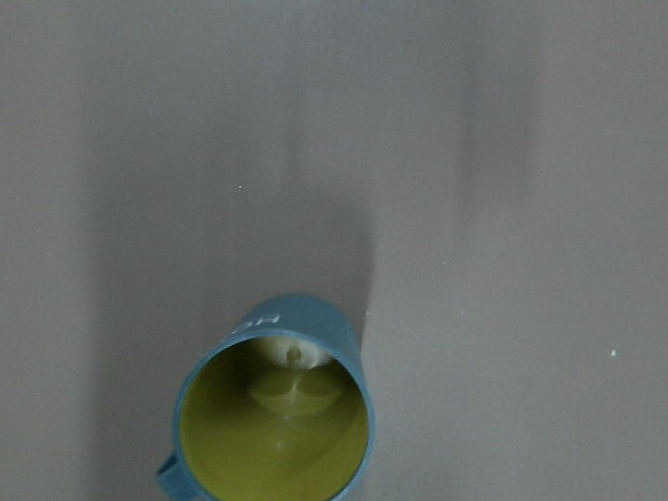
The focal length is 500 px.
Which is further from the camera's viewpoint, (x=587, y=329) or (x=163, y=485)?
(x=587, y=329)

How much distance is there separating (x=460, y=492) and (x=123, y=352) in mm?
221

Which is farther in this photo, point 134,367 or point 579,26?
point 134,367

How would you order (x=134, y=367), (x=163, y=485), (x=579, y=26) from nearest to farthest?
1. (x=163, y=485)
2. (x=579, y=26)
3. (x=134, y=367)

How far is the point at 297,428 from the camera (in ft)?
0.949

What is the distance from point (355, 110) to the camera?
0.941 ft

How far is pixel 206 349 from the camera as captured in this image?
304mm

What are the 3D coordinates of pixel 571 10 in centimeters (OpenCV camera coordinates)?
(13.2, -13.3, 27.9)

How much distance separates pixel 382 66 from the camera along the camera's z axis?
284 mm

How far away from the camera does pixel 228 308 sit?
30.0 centimetres

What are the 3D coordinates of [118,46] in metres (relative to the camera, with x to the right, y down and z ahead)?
(-0.123, -0.116, 0.285)

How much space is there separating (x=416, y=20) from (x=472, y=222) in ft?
0.386

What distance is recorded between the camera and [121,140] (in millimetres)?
291

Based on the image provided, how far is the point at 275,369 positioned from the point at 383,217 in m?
0.111

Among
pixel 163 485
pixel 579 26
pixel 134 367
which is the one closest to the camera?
pixel 163 485

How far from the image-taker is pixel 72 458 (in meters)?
0.312

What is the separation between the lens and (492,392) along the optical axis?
0.303 metres

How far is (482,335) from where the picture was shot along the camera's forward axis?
29.9cm

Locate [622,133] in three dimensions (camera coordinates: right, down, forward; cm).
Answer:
(16.3, -6.6, 28.5)

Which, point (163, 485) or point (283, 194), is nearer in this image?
point (163, 485)

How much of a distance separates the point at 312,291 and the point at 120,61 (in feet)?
0.565

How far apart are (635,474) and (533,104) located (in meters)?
0.230

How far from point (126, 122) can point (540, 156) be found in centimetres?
23.9
